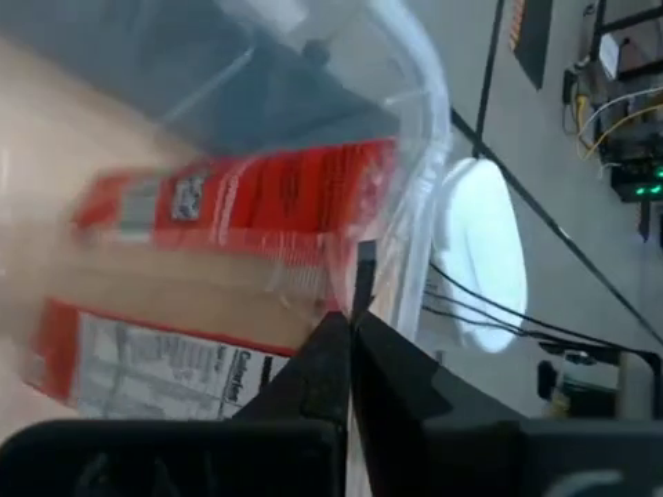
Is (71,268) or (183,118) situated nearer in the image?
(71,268)

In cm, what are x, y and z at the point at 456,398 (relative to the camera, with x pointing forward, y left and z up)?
(6.5, -1.8, -2.1)

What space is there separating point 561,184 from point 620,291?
1584 mm

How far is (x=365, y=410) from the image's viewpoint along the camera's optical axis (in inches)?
3.37

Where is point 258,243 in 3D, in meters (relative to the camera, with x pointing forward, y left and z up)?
(0.130, 0.022, 0.001)

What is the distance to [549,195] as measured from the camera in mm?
2976

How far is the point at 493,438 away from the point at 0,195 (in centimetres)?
21.2

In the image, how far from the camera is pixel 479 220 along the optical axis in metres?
0.99

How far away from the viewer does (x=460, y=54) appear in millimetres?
2217

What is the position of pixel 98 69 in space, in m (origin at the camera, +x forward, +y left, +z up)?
(0.210, 0.114, 0.088)

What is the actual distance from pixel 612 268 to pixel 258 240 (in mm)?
4552

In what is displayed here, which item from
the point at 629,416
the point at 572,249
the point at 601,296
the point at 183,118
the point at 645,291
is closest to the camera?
the point at 183,118

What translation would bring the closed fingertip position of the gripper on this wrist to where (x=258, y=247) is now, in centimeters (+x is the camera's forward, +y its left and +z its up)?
(2.1, 2.4, 2.0)

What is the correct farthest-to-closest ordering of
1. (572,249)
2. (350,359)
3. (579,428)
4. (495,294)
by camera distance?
(572,249) → (495,294) → (350,359) → (579,428)

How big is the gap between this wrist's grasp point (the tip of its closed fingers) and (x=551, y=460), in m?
0.07

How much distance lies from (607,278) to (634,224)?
3.473 feet

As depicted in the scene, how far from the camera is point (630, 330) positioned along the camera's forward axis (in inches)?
162.01

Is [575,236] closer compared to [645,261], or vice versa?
[575,236]

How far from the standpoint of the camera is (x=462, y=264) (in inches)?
36.70

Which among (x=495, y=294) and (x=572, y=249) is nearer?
(x=495, y=294)

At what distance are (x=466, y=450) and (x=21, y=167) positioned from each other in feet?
0.70

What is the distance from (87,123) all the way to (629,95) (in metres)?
4.30

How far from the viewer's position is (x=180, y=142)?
239 mm

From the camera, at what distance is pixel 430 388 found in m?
0.07

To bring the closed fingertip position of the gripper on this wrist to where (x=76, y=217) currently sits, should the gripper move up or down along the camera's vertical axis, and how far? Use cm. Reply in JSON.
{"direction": "up", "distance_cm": 3.4}

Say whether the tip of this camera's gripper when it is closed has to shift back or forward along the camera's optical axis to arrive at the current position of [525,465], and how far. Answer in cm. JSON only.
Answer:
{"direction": "back", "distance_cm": 7.3}

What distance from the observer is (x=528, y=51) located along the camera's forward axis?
2800 millimetres
